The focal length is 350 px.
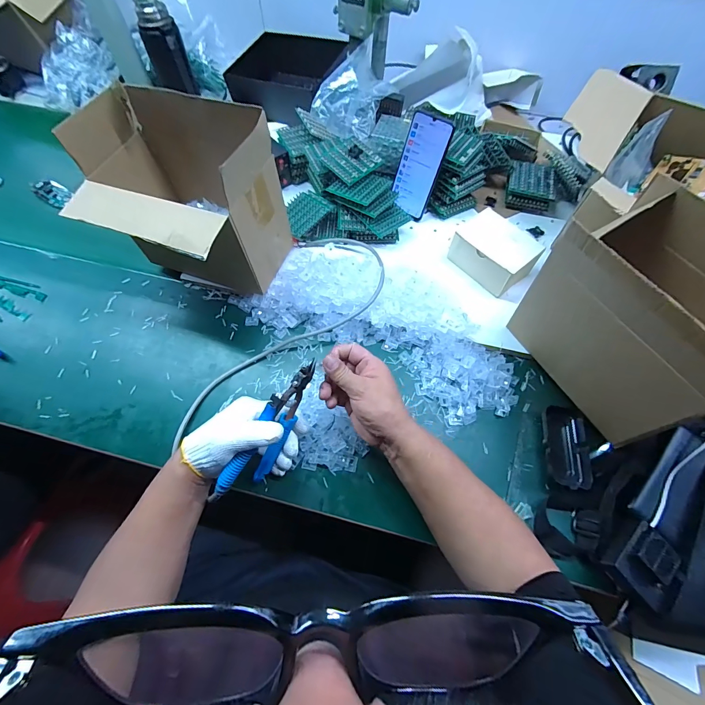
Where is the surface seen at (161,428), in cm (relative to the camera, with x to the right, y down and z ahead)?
(-27.2, 10.8, 49.7)

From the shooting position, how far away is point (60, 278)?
0.61 m

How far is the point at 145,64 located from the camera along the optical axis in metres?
0.77

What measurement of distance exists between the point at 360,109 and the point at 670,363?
621 millimetres

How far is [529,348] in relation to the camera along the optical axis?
536 millimetres

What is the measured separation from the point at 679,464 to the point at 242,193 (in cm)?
66.7

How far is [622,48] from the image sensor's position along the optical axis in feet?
3.16

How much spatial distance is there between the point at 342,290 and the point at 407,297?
0.334ft

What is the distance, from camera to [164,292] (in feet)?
1.99

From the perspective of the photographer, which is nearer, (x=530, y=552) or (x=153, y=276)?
(x=530, y=552)

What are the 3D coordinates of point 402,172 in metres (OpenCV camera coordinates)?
(0.092, -0.327, 0.634)

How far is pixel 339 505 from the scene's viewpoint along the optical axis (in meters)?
0.46

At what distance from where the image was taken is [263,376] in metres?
0.54

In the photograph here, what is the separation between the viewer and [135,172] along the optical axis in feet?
1.80

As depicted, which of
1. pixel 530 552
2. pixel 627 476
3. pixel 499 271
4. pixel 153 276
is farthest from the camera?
pixel 153 276

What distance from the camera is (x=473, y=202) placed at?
2.232ft

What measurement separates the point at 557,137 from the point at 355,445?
0.81m

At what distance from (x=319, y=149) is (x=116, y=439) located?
58.2 cm

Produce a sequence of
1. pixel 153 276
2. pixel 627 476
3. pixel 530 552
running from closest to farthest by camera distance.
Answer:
1. pixel 530 552
2. pixel 627 476
3. pixel 153 276

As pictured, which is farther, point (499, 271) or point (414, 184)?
point (414, 184)

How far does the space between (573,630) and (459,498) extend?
1.070 ft

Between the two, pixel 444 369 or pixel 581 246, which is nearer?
pixel 581 246

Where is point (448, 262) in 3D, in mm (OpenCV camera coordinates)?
(170, -160, 616)
